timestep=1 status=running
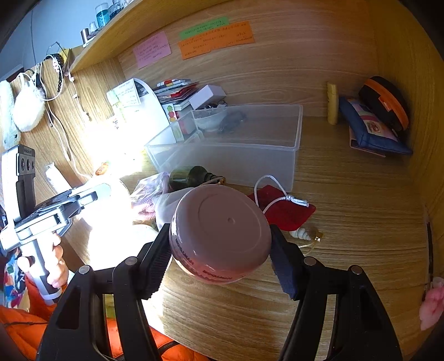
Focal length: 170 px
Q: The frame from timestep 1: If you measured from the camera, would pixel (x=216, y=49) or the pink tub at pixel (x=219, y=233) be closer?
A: The pink tub at pixel (x=219, y=233).
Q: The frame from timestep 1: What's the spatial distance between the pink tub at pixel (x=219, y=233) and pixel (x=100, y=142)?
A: 0.549 m.
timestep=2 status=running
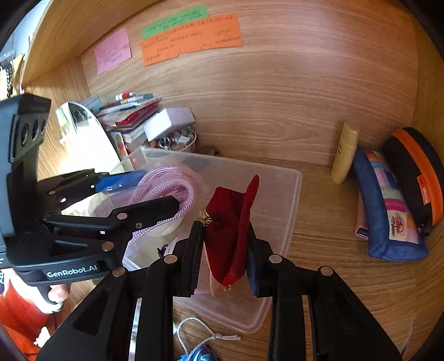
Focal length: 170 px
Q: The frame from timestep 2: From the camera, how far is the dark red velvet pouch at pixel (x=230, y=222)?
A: 0.114 m.
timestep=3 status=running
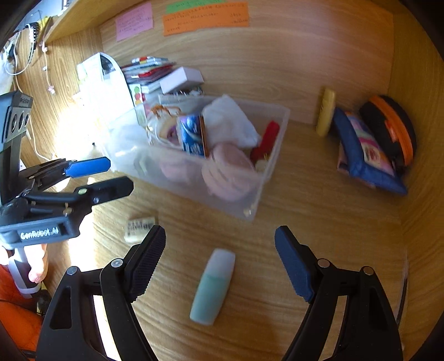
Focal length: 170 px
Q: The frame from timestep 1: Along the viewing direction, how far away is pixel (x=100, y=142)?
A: 0.444 m.
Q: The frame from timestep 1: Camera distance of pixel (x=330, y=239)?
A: 0.158 m.
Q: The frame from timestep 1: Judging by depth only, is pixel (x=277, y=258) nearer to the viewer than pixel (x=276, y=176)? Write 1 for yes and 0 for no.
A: 1
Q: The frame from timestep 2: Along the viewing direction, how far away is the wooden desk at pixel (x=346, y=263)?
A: 0.150 m.
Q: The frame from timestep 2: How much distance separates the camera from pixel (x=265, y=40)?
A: 0.185 m.
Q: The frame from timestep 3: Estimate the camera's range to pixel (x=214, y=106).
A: 0.209 m.
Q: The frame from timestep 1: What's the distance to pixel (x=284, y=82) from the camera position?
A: 0.355 m.
